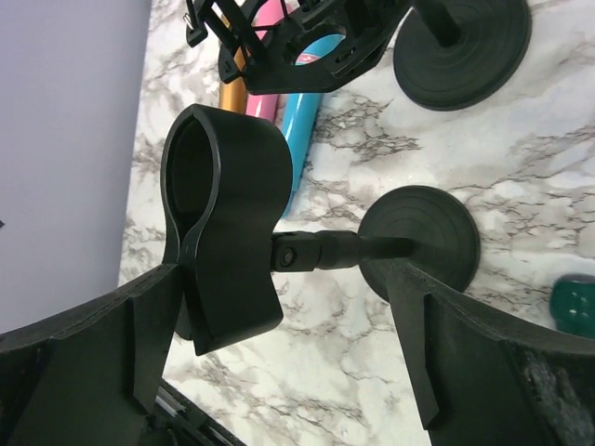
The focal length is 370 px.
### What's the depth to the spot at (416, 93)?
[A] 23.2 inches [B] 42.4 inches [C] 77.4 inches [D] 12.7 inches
D

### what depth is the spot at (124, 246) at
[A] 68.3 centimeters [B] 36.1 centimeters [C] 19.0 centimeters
A

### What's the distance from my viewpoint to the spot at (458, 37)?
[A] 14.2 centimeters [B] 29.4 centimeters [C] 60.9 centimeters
B

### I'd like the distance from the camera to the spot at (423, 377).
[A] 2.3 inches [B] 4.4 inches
B

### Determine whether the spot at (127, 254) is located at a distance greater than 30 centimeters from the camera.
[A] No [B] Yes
B

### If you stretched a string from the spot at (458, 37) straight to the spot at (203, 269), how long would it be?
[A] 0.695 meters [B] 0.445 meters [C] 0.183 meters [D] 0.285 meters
D

